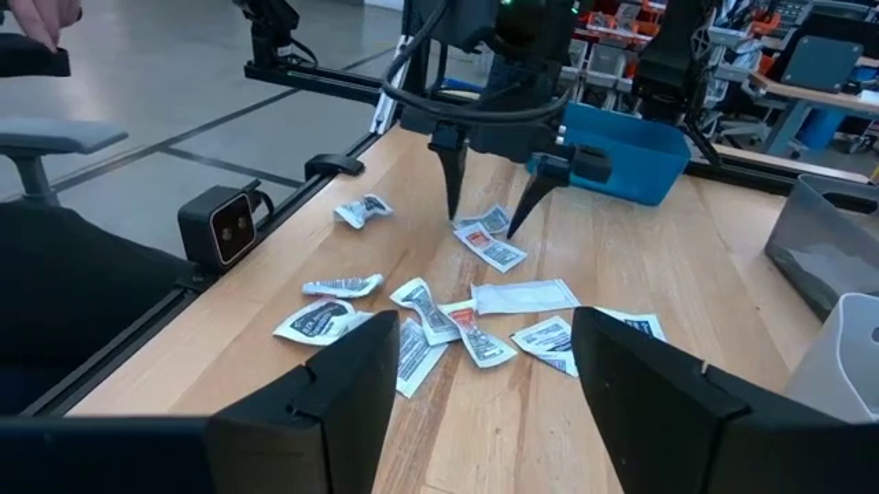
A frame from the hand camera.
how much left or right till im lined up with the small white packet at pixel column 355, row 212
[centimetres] 9.2 centimetres left to line up with the small white packet at pixel column 355, row 212.
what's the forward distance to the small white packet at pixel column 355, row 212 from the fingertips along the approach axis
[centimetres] Roughly 29.6 centimetres ahead of the tips.
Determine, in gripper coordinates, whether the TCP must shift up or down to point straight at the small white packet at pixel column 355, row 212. For pointing at the small white packet at pixel column 355, row 212, the required vertical shift in the end effector's frame is down.
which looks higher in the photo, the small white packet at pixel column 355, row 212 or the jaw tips The small white packet at pixel column 355, row 212 is higher in the photo.
